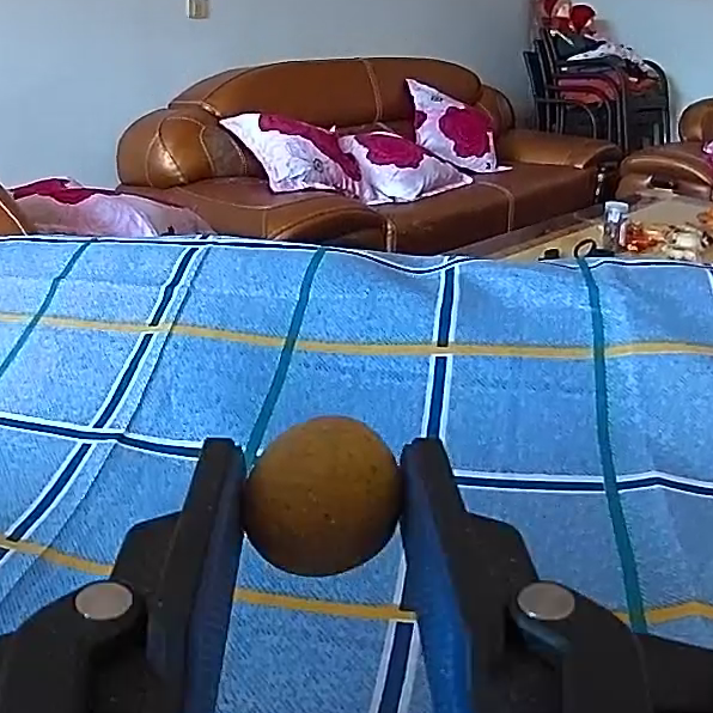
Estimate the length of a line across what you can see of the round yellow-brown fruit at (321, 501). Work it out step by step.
Physical span: about 2.6 cm
Edge pixels: (321, 418), (321, 576)
Span in pixels = 576 - 418 = 158 px
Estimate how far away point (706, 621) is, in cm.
20.1
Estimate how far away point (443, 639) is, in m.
0.08
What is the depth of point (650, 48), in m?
3.78
